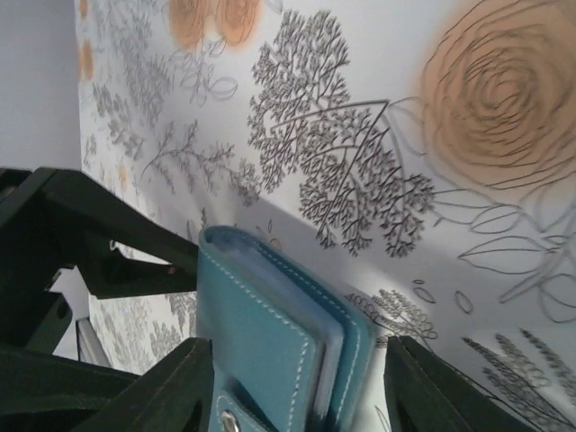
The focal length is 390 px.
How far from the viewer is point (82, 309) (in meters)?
0.473

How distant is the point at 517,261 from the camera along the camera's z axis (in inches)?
3.08

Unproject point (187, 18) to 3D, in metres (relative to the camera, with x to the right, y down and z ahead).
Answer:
(-0.045, -0.088, 0.172)

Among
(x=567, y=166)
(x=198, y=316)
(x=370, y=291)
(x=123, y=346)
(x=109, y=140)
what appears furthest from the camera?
(x=123, y=346)

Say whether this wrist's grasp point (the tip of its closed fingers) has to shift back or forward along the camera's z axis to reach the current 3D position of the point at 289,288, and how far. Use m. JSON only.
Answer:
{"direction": "forward", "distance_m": 0.026}

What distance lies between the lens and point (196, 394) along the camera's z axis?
0.270ft

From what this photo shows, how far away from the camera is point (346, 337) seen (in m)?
0.106

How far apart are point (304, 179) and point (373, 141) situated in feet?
0.098

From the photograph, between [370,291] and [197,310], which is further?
[197,310]

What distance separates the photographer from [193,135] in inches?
7.17

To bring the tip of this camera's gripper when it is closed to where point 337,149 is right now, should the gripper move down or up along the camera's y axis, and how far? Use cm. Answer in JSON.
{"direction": "up", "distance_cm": 5.4}

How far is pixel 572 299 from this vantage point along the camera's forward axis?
0.071 metres

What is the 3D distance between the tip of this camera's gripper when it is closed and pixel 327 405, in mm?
26

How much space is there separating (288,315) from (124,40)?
210mm

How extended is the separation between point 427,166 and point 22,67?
380 millimetres

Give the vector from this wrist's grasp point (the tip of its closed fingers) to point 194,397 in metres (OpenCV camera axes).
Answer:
(-0.024, 0.004, -0.014)

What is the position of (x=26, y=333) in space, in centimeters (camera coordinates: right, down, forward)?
(-10.6, 4.8, 15.7)

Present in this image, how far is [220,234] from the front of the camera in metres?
0.150

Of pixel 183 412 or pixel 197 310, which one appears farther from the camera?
pixel 197 310

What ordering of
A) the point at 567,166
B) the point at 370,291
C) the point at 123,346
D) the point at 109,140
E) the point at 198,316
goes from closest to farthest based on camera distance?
the point at 567,166, the point at 370,291, the point at 198,316, the point at 109,140, the point at 123,346

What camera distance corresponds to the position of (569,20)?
67 mm

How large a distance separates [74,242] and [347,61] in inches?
5.39

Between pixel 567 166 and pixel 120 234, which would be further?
pixel 120 234

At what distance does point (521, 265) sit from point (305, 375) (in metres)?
0.061

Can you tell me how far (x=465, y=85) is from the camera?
0.269 ft

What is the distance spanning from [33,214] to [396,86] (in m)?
0.144

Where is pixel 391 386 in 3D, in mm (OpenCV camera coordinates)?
(26, 42, 94)
